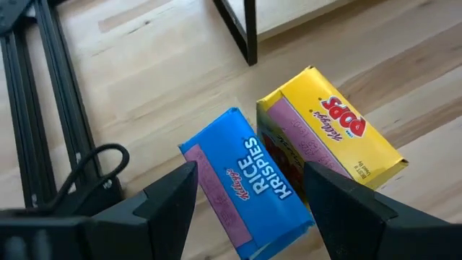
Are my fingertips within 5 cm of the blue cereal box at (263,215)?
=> yes
